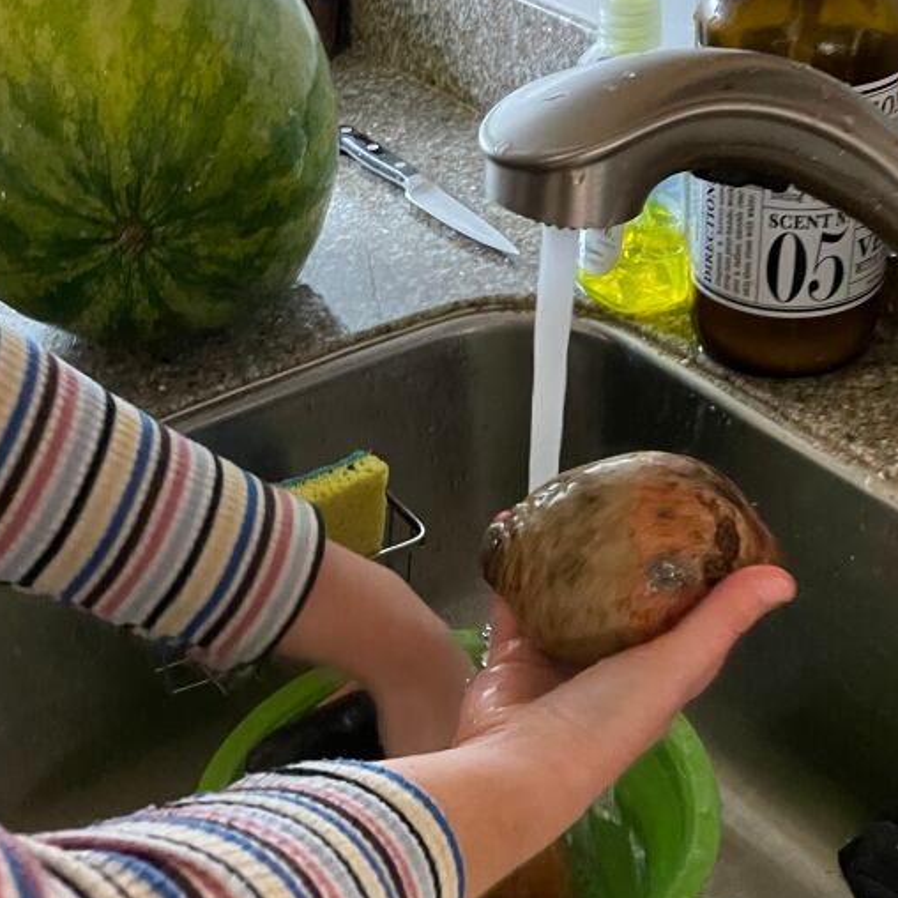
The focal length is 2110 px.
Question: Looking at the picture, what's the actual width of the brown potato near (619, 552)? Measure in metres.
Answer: The real width of the brown potato near (619, 552) is roughly 0.071 metres.

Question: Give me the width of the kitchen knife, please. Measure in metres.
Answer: The true width of the kitchen knife is 0.017 metres.

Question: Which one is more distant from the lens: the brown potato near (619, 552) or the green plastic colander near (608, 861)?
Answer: Of the brown potato near (619, 552) and the green plastic colander near (608, 861), the one sitting further away is the green plastic colander.

